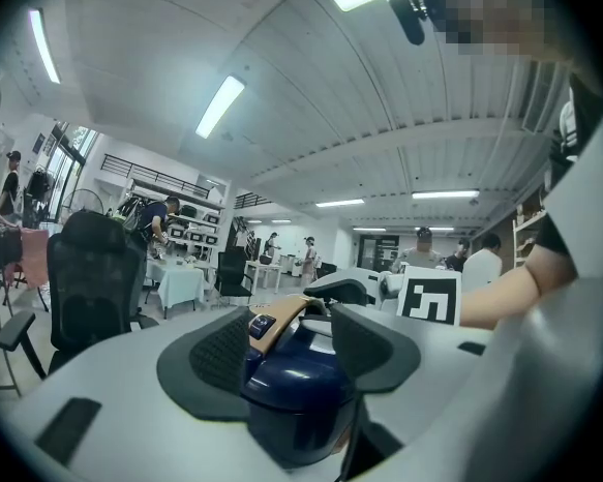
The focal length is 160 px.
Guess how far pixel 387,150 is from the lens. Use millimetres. 2059 mm.
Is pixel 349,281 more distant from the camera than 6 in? Yes.
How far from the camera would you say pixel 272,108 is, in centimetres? 158.4 cm.
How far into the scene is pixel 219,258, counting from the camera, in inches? 93.3 in.
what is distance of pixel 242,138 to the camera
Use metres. 2.205 m.
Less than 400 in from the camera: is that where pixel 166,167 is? Yes.
